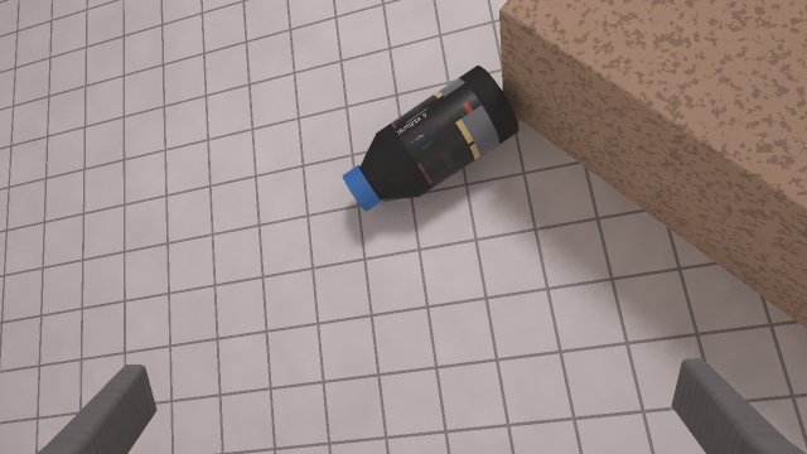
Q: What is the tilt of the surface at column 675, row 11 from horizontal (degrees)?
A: 0°.
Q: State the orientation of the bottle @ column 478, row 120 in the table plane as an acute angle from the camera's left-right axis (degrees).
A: 31°.
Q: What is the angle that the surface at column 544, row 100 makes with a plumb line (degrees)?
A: 0°.
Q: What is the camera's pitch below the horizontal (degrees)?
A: 73°.
